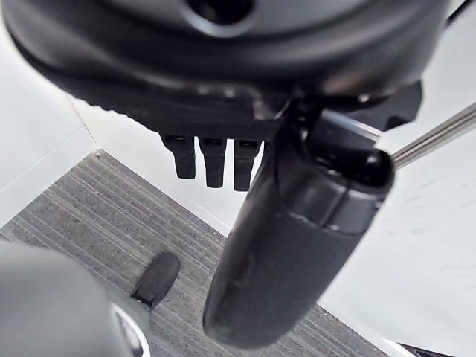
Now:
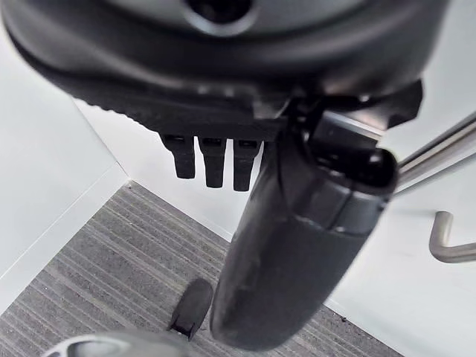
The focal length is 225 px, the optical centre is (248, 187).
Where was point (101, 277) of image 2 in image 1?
[61, 244]
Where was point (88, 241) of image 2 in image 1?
[48, 206]
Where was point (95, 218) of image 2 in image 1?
[58, 184]
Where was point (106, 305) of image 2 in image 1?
hidden
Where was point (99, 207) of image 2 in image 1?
[63, 173]
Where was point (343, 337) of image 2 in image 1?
hidden
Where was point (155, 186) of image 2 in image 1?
[124, 155]
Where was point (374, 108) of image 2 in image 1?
on the gripper
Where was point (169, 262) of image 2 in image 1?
[135, 233]
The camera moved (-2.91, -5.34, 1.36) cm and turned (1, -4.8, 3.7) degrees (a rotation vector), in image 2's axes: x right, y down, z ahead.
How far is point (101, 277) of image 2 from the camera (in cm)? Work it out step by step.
In image 1: (61, 244)
Lens distortion: small
Corrected for the turn = (61, 244) rotated by (-1, 4.8, -3.7) degrees = (94, 255)
Shift in y = 255 - 277 = -22 px
Pixels from centre = 255 - 187 = 68 px
Depth = (focal length * move down - pixels from centre * move ahead) / shift = (225 * (-5.34) - 68 * 1.36) / (-22) = (-1201.5 - 92.48) / (-22) = -1293.98 / (-22) = 58.8 cm
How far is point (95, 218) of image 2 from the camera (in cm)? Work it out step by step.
In image 1: (58, 184)
Lens distortion: small
Corrected for the turn = (58, 184) rotated by (-1, 4.8, -3.7) degrees = (88, 199)
Shift in y = 199 - 218 = -19 px
Pixels from centre = 199 - 187 = 12 px
Depth = (focal length * move down - pixels from centre * move ahead) / shift = (225 * (-5.34) - 12 * 1.36) / (-19) = (-1201.5 - 16.32) / (-19) = -1217.82 / (-19) = 64.1 cm
